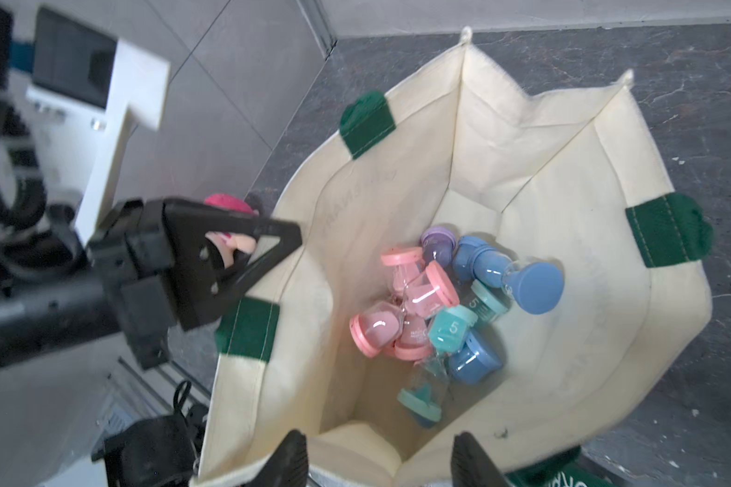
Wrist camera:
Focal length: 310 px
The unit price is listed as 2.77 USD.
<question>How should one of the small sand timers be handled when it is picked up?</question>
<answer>It should be gripped gently by its sturdy end cap so that the clear middle section is not cracked.</answer>
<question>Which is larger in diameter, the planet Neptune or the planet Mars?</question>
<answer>Neptune is considerably larger in diameter than Mars.</answer>
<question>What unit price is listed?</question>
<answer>2.77 USD</answer>
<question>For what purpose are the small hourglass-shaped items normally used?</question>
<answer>Measuring short periods of time.</answer>
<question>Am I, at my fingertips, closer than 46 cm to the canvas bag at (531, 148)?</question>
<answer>Yep.</answer>
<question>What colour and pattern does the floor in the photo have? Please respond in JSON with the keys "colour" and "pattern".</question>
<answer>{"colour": "dark grey", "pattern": "marbled with pale veins"}</answer>
